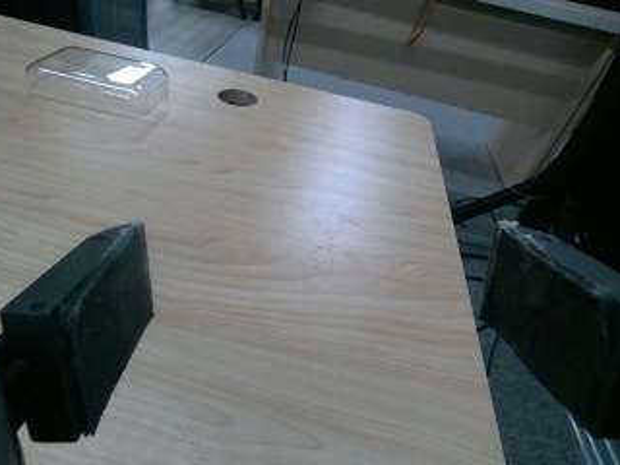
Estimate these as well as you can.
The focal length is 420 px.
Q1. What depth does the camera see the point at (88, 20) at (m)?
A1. 1.49

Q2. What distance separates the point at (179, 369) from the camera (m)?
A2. 0.23

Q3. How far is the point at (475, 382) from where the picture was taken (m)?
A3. 0.26

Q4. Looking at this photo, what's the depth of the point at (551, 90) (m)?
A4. 1.41

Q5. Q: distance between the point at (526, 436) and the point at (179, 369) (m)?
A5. 1.08

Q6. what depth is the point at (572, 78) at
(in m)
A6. 1.38

